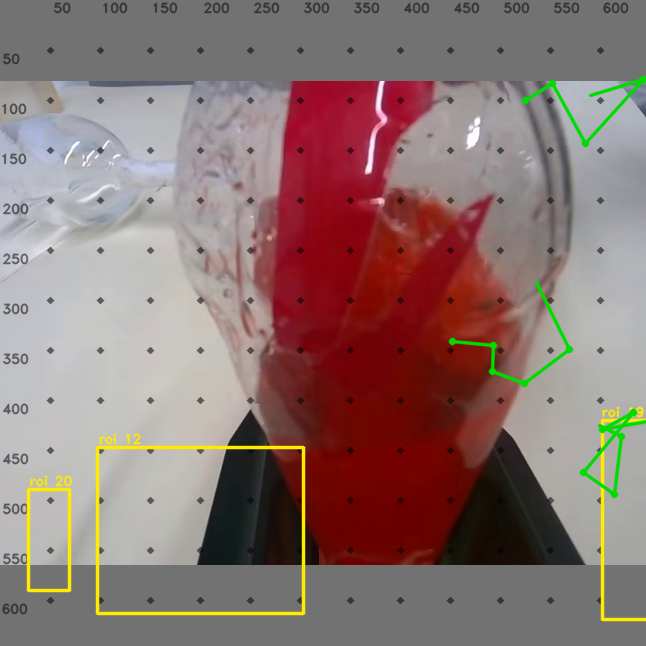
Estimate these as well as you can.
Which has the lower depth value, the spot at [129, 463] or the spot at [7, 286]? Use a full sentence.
In the comparison between the spot at [129, 463] and the spot at [7, 286], the closer to the camera is the spot at [129, 463].
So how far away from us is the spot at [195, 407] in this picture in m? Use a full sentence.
The camera depth at the spot at [195, 407] is 0.168 m.
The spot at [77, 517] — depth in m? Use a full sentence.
The spot at [77, 517] has a depth from the camera of 0.142 m.
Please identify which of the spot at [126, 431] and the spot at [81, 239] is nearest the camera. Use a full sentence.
Checking the spot at [126, 431] against the spot at [81, 239], the one with less depth is the spot at [126, 431].
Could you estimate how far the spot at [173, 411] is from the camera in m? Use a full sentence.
From the viewpoint of this photo, the spot at [173, 411] is 0.169 m away.
